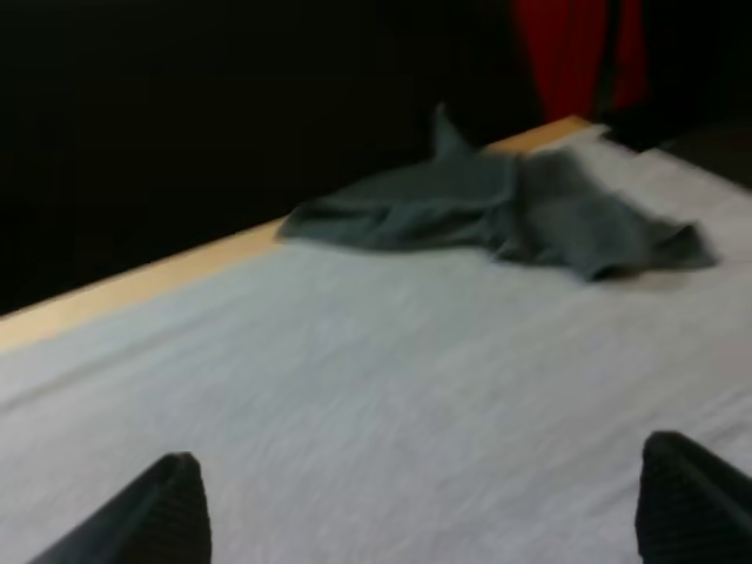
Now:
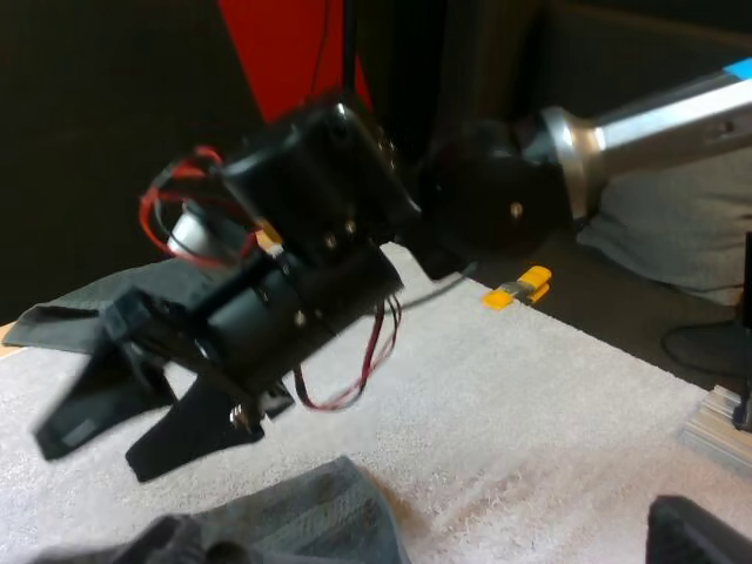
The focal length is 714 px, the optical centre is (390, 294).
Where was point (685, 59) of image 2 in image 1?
out of view
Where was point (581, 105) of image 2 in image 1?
out of view
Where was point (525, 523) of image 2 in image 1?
out of view
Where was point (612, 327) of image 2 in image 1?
out of view
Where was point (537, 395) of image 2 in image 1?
out of view
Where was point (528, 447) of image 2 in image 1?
out of view
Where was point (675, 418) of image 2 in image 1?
out of view
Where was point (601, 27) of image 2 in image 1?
out of view
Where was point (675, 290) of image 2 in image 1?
out of view
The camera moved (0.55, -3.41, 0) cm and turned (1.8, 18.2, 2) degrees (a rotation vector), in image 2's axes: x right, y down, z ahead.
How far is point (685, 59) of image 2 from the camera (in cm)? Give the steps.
Match in image 1: out of view, so can't triangulate
Depth by eye: about 103.2 cm
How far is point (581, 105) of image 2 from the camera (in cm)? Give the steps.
Match in image 1: out of view, so can't triangulate
Depth by eye: about 118.6 cm
